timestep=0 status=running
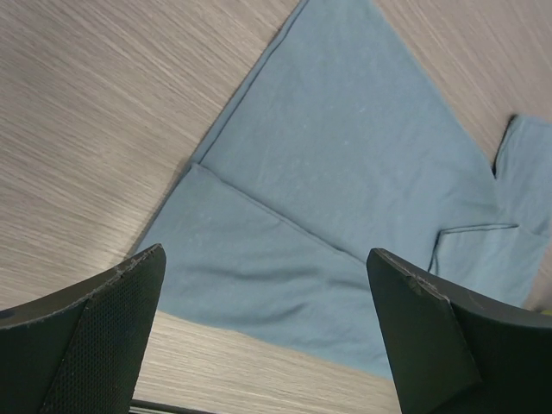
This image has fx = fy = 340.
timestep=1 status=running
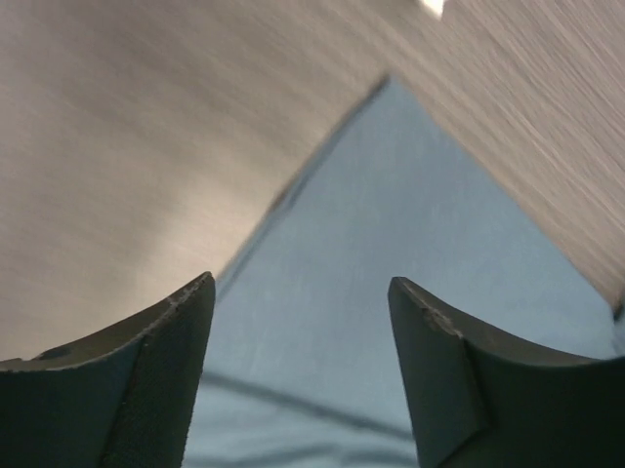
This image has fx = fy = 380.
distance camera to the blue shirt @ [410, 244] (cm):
29.2
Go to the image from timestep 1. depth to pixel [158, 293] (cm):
24.9
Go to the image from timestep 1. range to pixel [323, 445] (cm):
34.8
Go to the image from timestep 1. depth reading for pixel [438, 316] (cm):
9.9
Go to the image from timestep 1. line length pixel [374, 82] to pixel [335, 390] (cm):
24.5
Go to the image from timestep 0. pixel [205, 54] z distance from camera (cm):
28.1
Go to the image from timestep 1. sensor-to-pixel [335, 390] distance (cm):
32.6
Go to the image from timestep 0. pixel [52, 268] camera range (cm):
25.7
